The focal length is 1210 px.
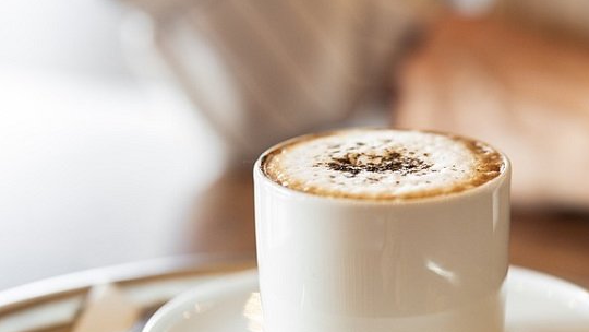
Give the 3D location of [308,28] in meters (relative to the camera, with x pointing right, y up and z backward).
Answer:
(0.01, 0.11, -1.00)

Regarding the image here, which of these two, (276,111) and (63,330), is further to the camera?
(276,111)

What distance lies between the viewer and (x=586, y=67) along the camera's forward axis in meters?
0.93

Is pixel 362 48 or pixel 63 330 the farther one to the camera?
pixel 362 48

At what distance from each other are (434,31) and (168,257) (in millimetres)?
356

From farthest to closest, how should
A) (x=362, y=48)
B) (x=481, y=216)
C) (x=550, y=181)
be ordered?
(x=362, y=48), (x=550, y=181), (x=481, y=216)

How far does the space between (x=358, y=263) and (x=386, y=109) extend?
62cm

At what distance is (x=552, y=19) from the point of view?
1.10 m

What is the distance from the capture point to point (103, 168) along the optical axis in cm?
96

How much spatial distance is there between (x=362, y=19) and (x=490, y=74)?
0.40 feet

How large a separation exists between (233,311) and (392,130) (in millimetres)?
115

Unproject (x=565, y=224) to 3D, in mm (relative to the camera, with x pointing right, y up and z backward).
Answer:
(188, -40, -828)

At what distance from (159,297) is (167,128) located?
0.47m

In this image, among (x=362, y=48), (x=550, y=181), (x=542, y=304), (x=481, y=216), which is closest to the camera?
(x=481, y=216)

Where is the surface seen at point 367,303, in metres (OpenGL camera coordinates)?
(0.03, -0.05, -0.48)

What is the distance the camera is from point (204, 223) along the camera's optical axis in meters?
0.83

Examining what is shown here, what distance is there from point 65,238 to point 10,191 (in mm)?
126

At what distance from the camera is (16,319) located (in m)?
0.61

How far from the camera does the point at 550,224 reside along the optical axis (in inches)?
32.6

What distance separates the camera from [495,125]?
0.94 m

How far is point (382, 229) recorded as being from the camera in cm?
46

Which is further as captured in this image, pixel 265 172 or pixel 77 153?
pixel 77 153

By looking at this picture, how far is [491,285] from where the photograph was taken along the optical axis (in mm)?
496
